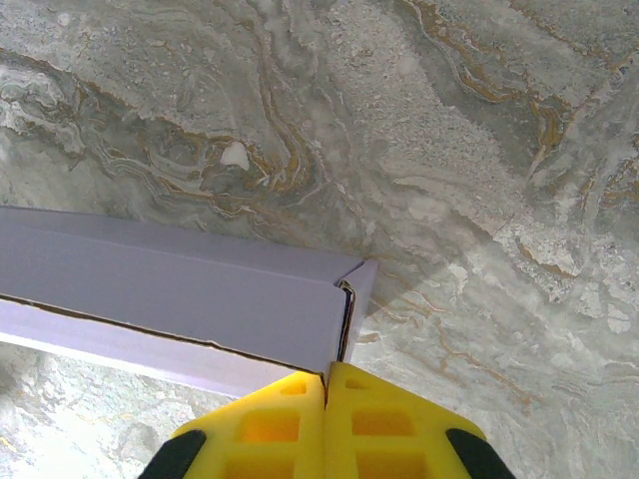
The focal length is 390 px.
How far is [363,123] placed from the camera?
251 mm

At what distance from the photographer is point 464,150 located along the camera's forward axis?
23.9cm

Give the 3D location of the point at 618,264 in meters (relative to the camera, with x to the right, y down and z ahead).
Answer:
(0.172, 0.014, 0.223)

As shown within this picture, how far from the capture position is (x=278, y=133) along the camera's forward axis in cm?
26.3

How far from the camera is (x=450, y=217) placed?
0.790 feet

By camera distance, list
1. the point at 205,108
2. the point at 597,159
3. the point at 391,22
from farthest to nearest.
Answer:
the point at 205,108
the point at 391,22
the point at 597,159

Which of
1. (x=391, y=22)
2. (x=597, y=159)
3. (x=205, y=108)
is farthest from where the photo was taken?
(x=205, y=108)

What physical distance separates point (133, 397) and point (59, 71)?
0.25 meters

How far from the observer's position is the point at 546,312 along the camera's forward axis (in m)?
0.23

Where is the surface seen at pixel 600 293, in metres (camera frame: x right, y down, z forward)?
(0.163, 0.031, 0.224)

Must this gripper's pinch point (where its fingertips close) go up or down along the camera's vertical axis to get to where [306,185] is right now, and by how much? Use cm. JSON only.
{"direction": "up", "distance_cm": 7.2}

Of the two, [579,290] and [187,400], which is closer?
[579,290]

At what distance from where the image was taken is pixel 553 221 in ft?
0.75

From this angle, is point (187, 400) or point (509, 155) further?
point (187, 400)

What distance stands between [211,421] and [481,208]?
213 mm

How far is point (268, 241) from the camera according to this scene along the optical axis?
0.863 feet

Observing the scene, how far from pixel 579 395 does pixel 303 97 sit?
250 millimetres

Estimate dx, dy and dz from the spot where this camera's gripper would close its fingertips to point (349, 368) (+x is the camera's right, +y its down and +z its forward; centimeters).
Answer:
(0.6, -0.6, -0.5)

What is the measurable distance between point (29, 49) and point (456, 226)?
13.66 inches

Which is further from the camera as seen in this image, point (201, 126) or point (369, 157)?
point (201, 126)

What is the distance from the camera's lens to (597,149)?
0.23 meters

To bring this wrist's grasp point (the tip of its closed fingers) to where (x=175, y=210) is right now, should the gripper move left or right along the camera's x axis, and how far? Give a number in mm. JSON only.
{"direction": "left", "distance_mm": 105}

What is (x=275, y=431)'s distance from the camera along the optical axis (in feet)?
0.24

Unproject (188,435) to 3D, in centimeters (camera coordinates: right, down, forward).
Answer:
(-2.2, 3.2, 6.3)

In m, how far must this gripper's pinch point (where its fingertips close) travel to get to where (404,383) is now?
0.17

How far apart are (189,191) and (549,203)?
0.23 metres

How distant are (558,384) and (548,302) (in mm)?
49
